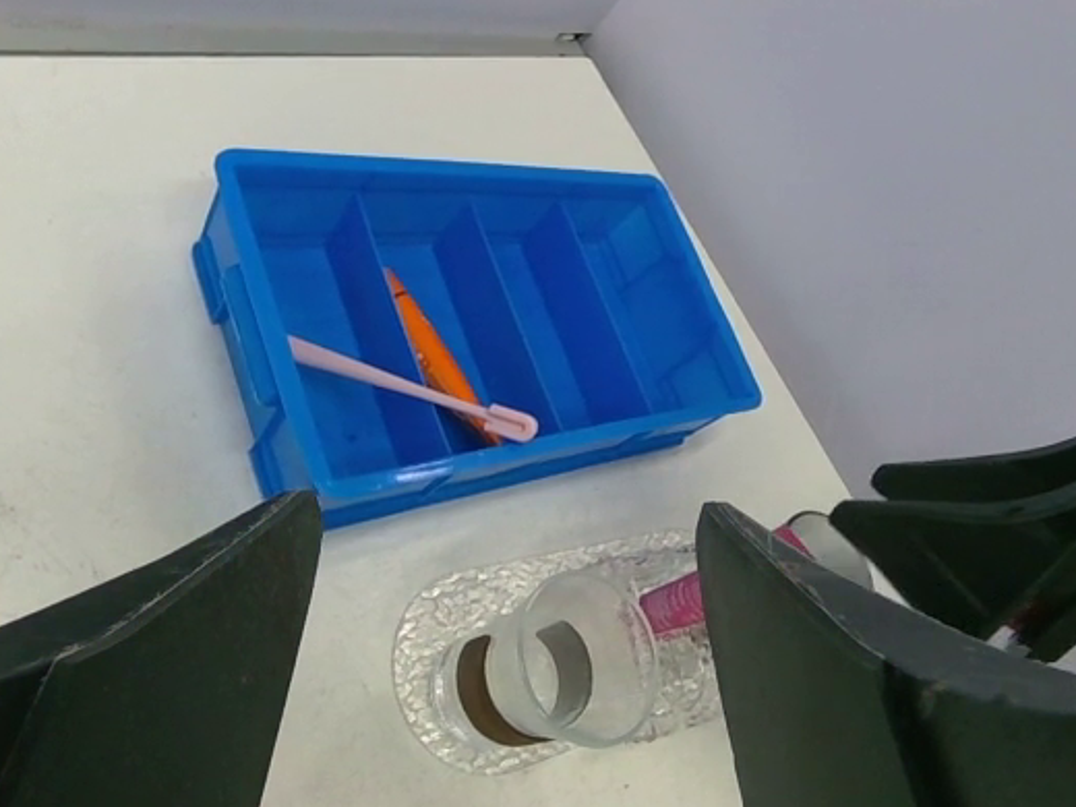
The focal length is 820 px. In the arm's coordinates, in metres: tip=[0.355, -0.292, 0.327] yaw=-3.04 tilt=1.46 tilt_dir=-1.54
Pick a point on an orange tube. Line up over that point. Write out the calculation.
Orange tube: at (441, 371)
Spot straight below the gripper: (163, 749)
Offset right in the picture ≈ 0.104 m
Offset up in the picture ≈ 0.227 m
Picture right, in the arm's axes = (cos(yaw), sin(yaw)) = (cos(-3.04), sin(-3.04)) = (-0.995, -0.101)
Picture up, in the arm's axes = (-sin(yaw), cos(yaw)) = (0.101, -0.995)
Move = offset right × picture right + offset up × picture up = 0.104 × (-0.995, -0.101) + 0.227 × (0.101, -0.995) = (-0.081, -0.236) m
New position = tip + move = (0.355, -0.292) + (-0.081, -0.236) = (0.274, -0.528) m
Distance to move = √((-0.081)² + (-0.236)²) = 0.250 m
Lined up to begin with (within 0.02 m)? 0.250 ≥ 0.02, so no
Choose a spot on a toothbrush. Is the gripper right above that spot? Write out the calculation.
Toothbrush: at (505, 423)
Spot straight below the gripper: (163, 749)
Offset right in the picture ≈ 0.121 m
Offset up in the picture ≈ 0.168 m
Picture right, in the arm's axes = (cos(yaw), sin(yaw)) = (cos(-3.04), sin(-3.04)) = (-0.995, -0.101)
Picture up, in the arm's axes = (-sin(yaw), cos(yaw)) = (0.101, -0.995)
Move = offset right × picture right + offset up × picture up = 0.121 × (-0.995, -0.101) + 0.168 × (0.101, -0.995) = (-0.103, -0.179) m
New position = tip + move = (0.355, -0.292) + (-0.103, -0.179) = (0.252, -0.471) m
Distance to move = √((-0.103)² + (-0.179)²) = 0.207 m
Lined up (within 0.02 m)? 0.207 ≥ 0.02, so no
